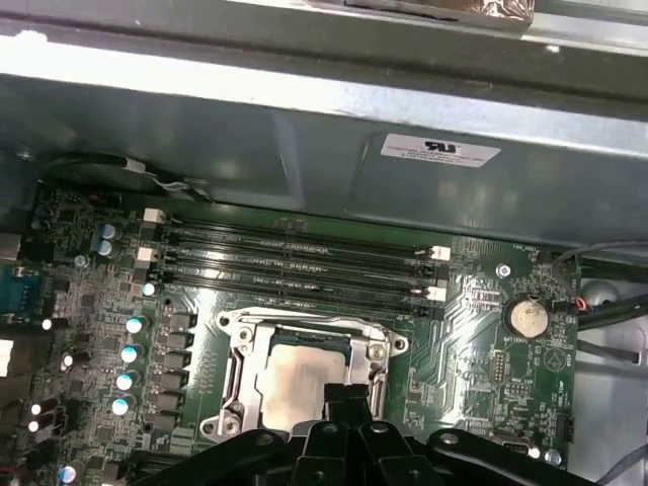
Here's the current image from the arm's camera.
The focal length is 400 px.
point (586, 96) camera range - 2.9 inches
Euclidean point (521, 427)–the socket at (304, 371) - 4.7 inches
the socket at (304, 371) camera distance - 8.0 inches
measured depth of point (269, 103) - 2.8 inches
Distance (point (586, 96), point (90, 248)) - 9.0 inches
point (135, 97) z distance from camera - 3.0 inches
